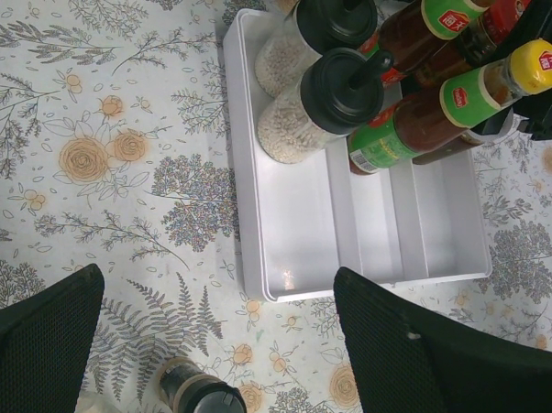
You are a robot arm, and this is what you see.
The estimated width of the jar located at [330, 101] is 5.8 centimeters.
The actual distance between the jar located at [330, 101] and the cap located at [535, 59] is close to 12.8 centimeters.
